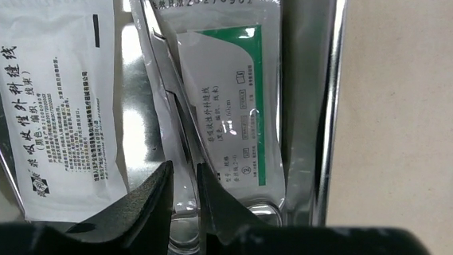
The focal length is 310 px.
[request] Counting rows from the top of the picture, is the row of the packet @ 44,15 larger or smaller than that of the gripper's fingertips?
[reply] smaller
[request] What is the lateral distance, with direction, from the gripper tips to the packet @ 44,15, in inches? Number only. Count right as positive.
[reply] -2.1
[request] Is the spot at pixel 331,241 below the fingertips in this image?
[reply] yes
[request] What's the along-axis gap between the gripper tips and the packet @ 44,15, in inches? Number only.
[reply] 1.1
